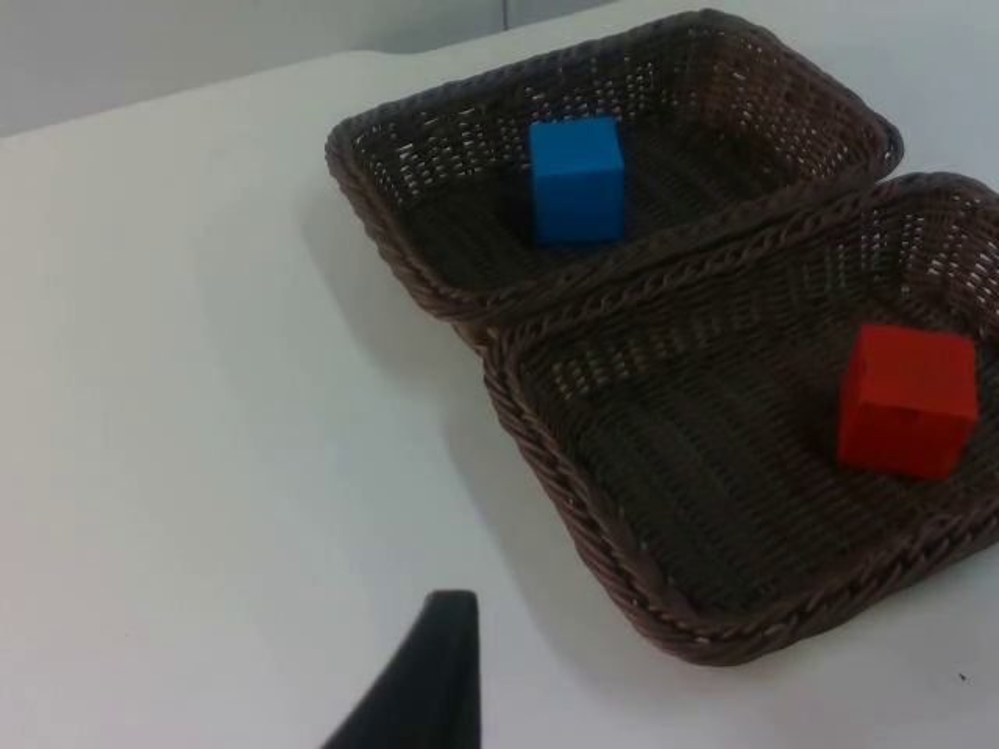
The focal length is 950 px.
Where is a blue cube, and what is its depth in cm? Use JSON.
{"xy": [578, 175], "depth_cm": 52.7}
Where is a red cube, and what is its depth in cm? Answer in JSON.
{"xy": [907, 397], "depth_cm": 42.5}
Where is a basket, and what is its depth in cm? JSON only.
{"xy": [667, 401], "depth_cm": 49.1}
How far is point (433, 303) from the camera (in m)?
0.462
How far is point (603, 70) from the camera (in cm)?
61.2
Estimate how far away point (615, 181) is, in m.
0.532
